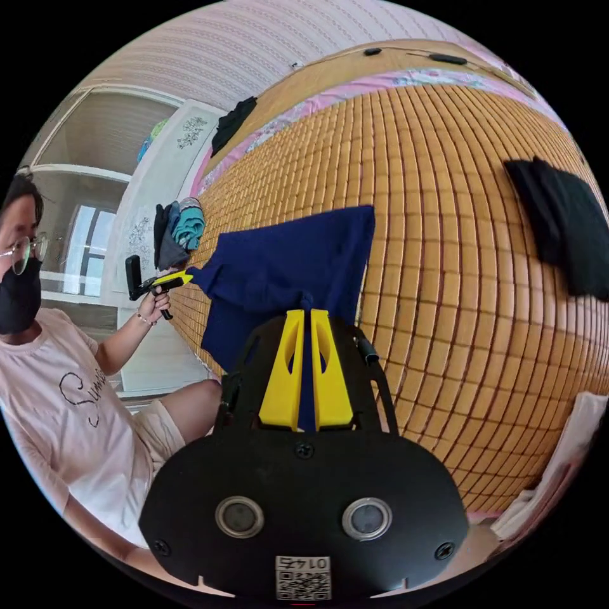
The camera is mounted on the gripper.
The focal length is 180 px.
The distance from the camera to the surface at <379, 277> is 8.5 in.
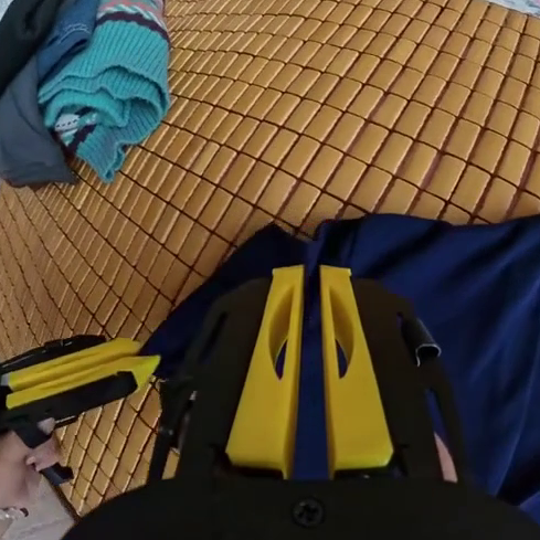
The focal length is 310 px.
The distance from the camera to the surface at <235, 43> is 13.2 in.
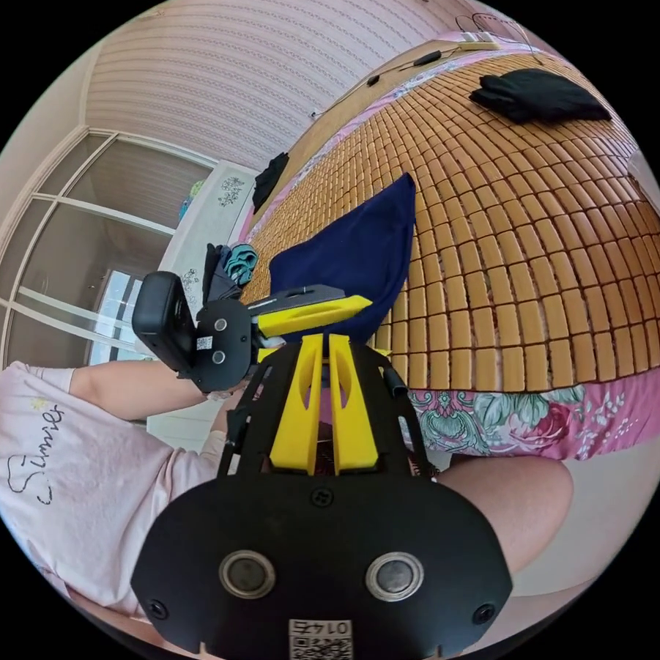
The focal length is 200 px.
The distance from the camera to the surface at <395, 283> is 9.8 in.
